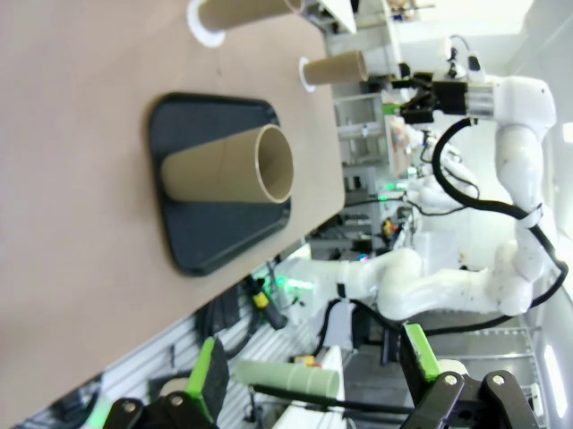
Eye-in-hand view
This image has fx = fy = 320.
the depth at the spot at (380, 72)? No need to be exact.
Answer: approximately 422 centimeters
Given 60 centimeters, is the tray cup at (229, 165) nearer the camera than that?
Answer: yes
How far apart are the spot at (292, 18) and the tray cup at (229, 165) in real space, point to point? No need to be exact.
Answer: approximately 65 centimeters
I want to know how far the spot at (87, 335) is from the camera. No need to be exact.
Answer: approximately 30 centimeters
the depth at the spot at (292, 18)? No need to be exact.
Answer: approximately 76 centimeters
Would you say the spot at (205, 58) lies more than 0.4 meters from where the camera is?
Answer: yes
